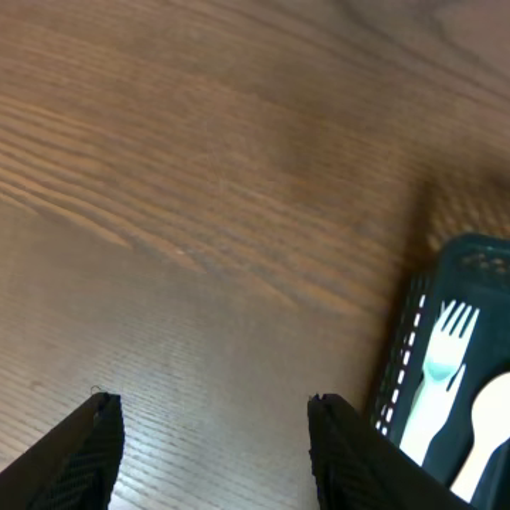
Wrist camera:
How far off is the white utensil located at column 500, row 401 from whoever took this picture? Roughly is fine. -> 0.32 m
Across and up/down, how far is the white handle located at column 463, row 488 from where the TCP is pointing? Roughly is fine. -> right by 0.18 m; down by 0.22 m
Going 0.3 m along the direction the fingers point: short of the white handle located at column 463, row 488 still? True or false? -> false
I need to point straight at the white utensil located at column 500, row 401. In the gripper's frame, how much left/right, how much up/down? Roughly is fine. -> right by 0.21 m; down by 0.16 m
